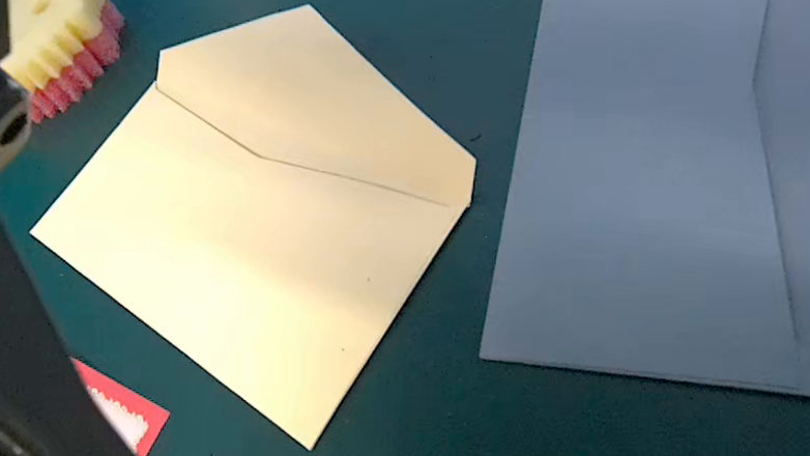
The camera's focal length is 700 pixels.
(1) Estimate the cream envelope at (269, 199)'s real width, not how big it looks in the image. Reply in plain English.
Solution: roughly 0.146 meters
